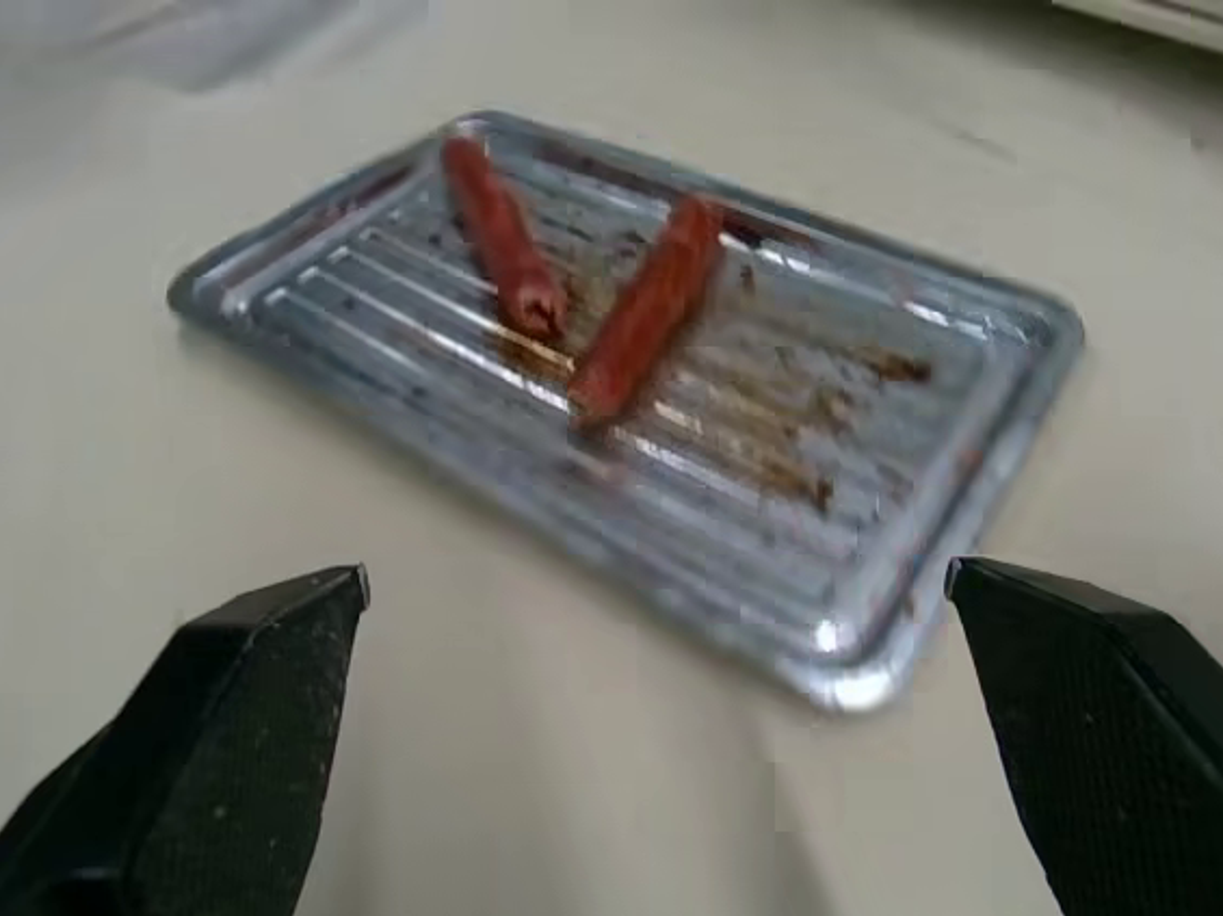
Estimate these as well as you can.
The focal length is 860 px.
Question: How far should the jaws open to grab the reddish-brown sausage seen at (667, 286)? [centimetres]
Answer: It measures about 1.7 cm.

